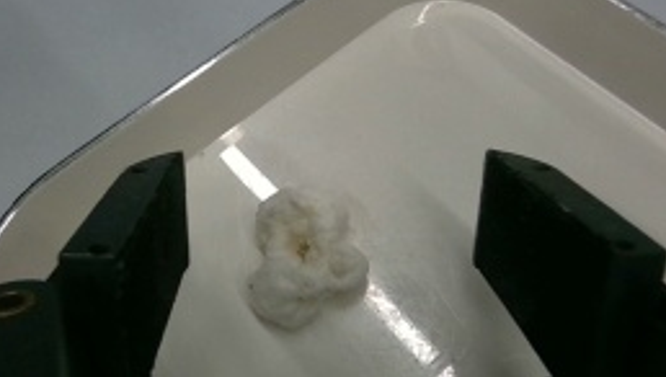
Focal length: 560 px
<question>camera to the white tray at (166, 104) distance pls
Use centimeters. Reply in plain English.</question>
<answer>Looking through the camera, the white tray at (166, 104) is about 12.3 centimetres away.</answer>
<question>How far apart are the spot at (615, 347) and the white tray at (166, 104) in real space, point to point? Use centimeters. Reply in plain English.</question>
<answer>The distance from the spot at (615, 347) to the white tray at (166, 104) is 9.5 centimetres.</answer>
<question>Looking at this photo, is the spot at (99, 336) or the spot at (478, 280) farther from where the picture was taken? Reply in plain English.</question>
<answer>Seen from the camera, of the spot at (99, 336) and the spot at (478, 280) the further one is the spot at (478, 280).</answer>
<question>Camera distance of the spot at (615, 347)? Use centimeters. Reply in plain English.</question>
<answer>The distance between the lens and the spot at (615, 347) is 7.1 centimetres.</answer>
